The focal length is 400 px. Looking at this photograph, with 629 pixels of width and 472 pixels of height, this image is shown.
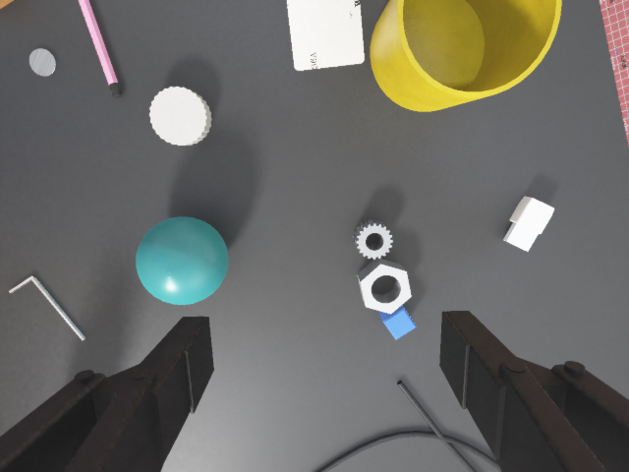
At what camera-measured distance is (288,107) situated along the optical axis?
0.314m

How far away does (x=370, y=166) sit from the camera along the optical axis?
0.325 metres

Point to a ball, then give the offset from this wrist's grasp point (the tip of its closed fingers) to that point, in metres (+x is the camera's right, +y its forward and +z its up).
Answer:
[182, 261], offset (-0.094, 0.123, 0.022)

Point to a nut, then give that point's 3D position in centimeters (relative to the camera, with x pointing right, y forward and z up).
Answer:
(389, 298), at (6.4, 33.8, -5.3)

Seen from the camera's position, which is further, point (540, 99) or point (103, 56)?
point (540, 99)

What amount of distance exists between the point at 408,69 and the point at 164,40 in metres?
0.188

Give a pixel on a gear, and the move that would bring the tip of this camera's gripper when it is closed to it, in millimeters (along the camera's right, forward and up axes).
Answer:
[376,246], offset (47, 179, 31)

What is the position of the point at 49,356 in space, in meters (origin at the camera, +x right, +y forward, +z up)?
(-0.236, 0.355, -0.107)

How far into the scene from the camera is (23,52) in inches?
11.84

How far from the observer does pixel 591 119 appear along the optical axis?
1.053 ft

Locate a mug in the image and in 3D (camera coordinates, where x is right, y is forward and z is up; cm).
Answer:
(458,48), at (10.9, 30.3, 14.2)

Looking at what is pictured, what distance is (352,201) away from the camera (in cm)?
33.1

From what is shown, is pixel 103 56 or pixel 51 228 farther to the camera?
pixel 51 228

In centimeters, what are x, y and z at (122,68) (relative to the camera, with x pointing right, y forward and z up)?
(-14.7, 30.5, 12.8)

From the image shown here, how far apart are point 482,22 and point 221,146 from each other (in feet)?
0.717

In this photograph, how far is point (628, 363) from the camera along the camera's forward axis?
370mm

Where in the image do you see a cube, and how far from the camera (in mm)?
[398,322], 333 mm

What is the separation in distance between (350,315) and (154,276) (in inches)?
6.59

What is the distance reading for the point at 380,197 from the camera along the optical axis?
0.331 metres

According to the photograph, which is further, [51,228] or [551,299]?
[551,299]

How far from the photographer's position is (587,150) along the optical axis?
1.071 feet

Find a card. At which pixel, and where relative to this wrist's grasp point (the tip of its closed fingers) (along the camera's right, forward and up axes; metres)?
[325, 32], offset (0.004, 0.153, 0.193)

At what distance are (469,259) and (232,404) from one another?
251mm
